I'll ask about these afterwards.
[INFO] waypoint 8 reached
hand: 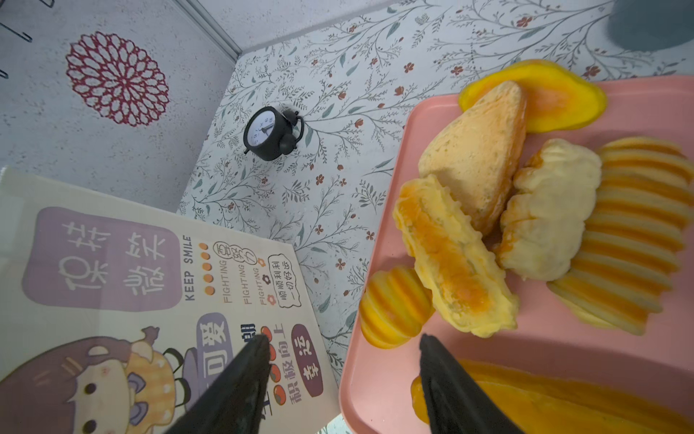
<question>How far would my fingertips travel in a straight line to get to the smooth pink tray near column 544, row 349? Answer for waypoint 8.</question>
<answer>9 inches</answer>
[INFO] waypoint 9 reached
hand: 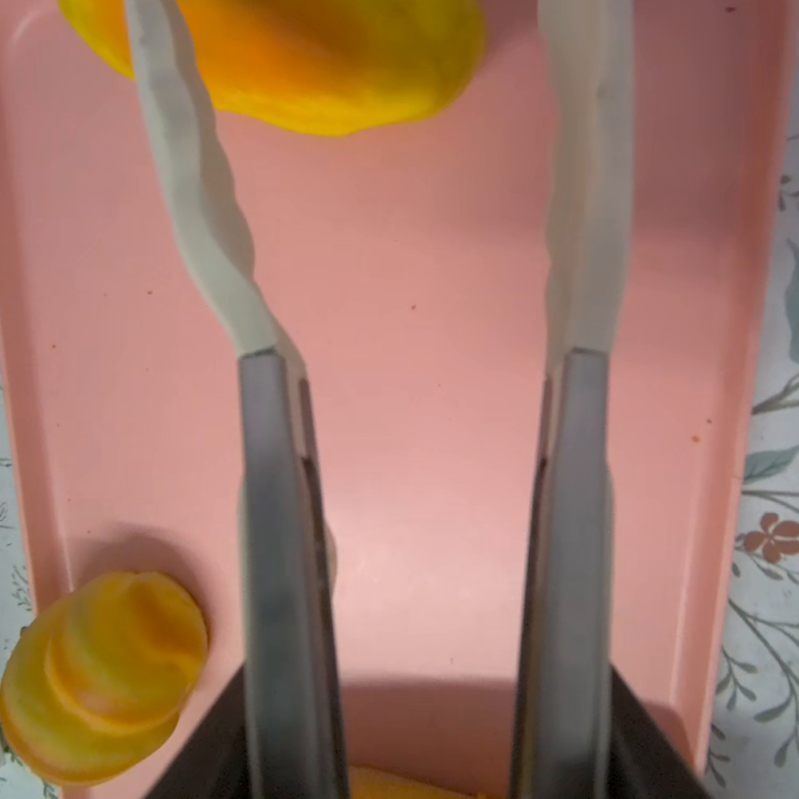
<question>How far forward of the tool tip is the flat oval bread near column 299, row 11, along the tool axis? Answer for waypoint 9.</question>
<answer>4 inches</answer>
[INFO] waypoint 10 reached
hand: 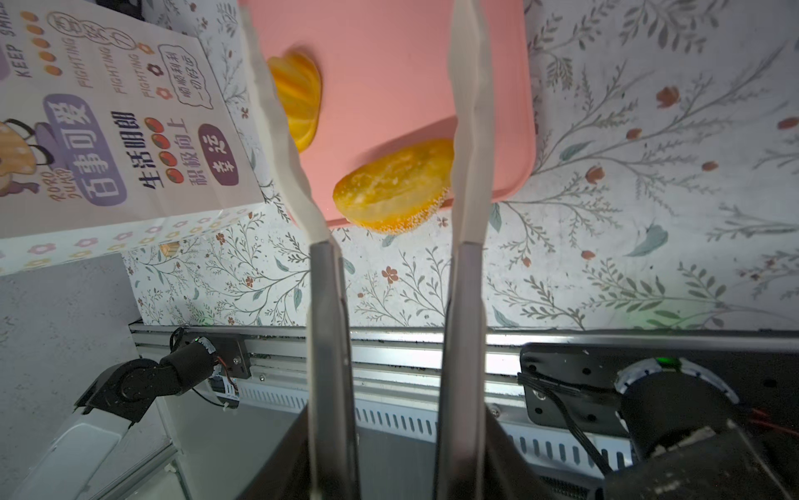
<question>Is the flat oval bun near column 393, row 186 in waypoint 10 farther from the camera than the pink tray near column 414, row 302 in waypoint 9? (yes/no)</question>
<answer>Yes</answer>
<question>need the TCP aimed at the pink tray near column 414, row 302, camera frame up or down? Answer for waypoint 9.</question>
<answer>Up</answer>
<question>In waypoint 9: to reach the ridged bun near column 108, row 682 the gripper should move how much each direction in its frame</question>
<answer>Left 5 inches, then down 4 inches, then forward 2 inches</answer>
